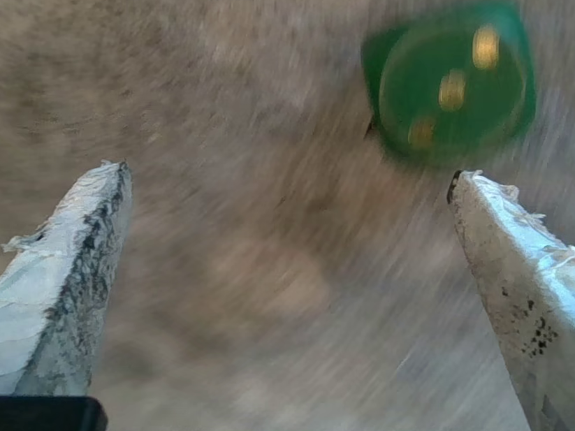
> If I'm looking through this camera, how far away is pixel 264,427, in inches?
It's roughly 11.5in from the lens.
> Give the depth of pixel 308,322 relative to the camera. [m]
About 0.260m.
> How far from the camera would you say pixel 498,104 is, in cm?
Roughly 15.5cm.
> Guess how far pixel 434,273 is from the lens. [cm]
It's 23.5cm away.
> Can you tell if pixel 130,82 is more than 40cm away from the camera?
nope
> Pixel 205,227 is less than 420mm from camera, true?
yep
